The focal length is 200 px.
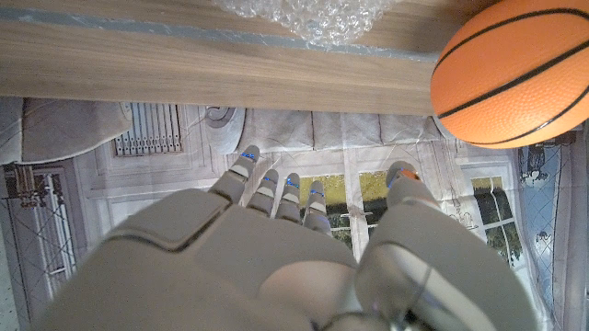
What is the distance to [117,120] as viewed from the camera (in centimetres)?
42.4

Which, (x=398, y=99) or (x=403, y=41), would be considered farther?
(x=398, y=99)

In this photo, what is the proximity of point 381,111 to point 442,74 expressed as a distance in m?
0.335

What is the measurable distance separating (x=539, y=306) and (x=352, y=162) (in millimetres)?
676

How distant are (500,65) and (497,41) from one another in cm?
1.7

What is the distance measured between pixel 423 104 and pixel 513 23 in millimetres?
337

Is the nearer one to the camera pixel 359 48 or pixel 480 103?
pixel 480 103

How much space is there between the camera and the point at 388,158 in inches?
20.55

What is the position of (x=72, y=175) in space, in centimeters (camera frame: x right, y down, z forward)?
(-45.3, 0.4, 41.0)

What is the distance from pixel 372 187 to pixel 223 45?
420 mm

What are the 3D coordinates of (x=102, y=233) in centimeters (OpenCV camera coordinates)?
(-41.1, 11.8, 43.1)

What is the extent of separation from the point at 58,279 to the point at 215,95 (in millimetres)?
469

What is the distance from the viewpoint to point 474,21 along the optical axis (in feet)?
0.556

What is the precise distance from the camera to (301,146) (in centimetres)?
49.6

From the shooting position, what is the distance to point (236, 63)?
265mm

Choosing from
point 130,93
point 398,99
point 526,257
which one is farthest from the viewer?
point 526,257

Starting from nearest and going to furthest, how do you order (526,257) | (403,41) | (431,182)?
1. (403,41)
2. (431,182)
3. (526,257)

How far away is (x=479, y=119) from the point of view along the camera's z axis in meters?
0.167

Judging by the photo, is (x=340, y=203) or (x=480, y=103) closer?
(x=480, y=103)

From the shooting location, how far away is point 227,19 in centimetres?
18.6

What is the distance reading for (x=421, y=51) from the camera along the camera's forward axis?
0.795 ft

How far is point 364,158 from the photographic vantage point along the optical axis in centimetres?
51.3

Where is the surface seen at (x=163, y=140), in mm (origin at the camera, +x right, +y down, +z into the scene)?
(-290, -65, 442)
